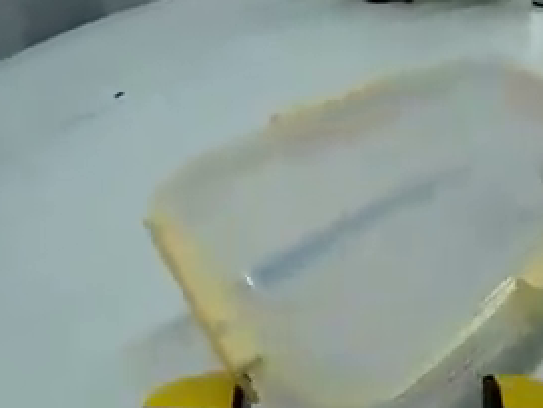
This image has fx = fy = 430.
Query: As seen in the photo, which lies farther from the camera: point <254, 45> or point <234, 133>?
Result: Measured from the camera, the farther of point <254, 45> and point <234, 133> is point <254, 45>.
Query: As seen in the photo, which lies farther from the camera: point <107, 187> or point <294, 11>?
Result: Measured from the camera, the farther of point <107, 187> and point <294, 11> is point <294, 11>.
Query: As seen in the photo, which lies farther from the camera: point <431, 41> or point <47, 37>?
Result: Measured from the camera, the farther of point <431, 41> and point <47, 37> is point <47, 37>.
Query: Kindly provide the distance between point <45, 29> and point <234, 133>.
Result: The straight-line distance between point <45, 29> and point <234, 133> is 0.834 meters.
Query: Where along the depth axis is point <45, 29>, counting from the camera?
Result: The camera depth at point <45, 29> is 0.854 meters.
Query: Estimate, in the real 3D scene, the distance from point <294, 11> to point <47, 37>.
Result: Measured point to point, point <294, 11> and point <47, 37> are 0.641 meters apart.
